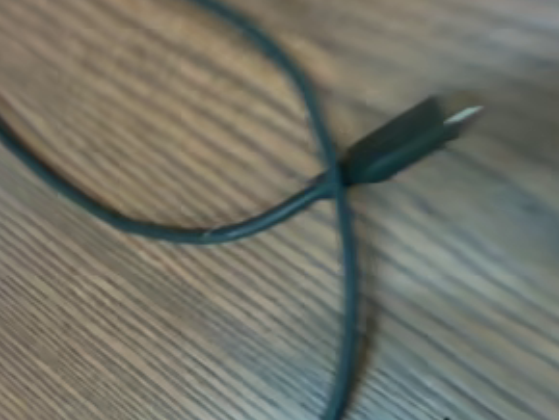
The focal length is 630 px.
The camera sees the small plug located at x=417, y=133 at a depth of six inches.
